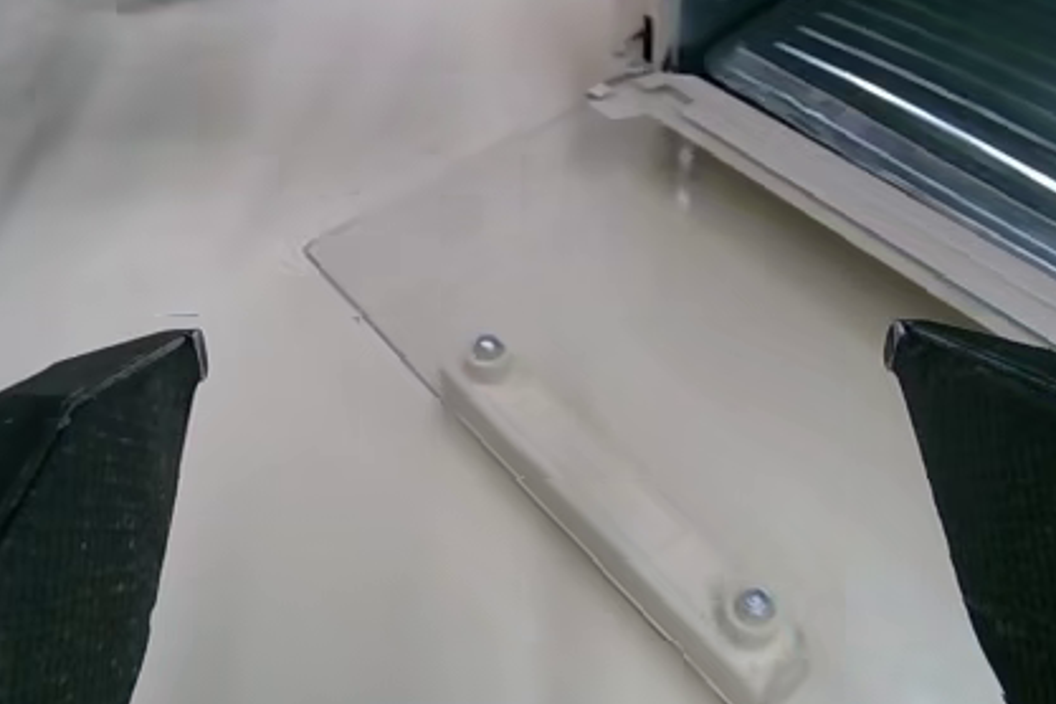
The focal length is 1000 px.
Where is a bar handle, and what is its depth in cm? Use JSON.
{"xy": [609, 530], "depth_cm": 24.9}
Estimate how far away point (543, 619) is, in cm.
24.9
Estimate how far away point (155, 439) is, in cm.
8.9
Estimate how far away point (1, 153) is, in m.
0.397
